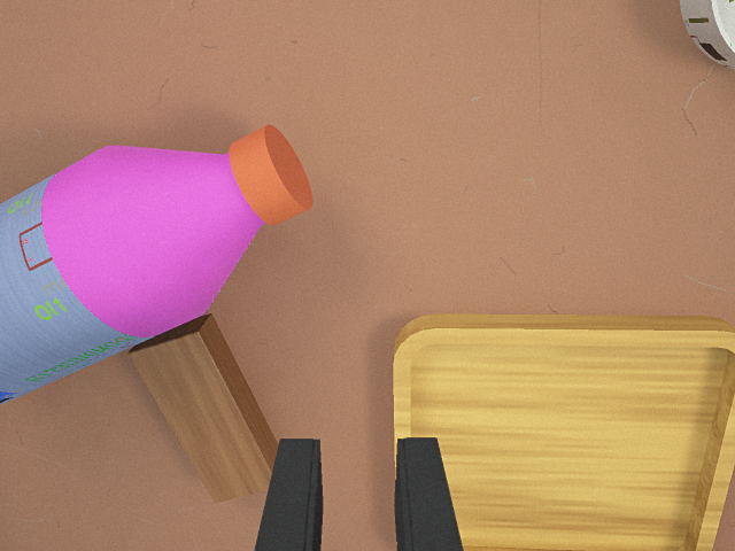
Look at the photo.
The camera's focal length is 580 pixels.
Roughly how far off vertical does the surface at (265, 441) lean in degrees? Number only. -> 0
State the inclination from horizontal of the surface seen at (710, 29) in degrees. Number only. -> 90
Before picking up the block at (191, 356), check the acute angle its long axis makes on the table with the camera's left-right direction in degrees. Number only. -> 70
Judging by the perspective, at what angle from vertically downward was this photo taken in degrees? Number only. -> 23
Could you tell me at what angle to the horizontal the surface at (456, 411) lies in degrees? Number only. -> 0
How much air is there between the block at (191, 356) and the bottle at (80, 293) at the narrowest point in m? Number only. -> 0.010
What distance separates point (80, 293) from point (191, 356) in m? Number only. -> 0.069
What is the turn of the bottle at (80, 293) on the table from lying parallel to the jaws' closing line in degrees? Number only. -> 27
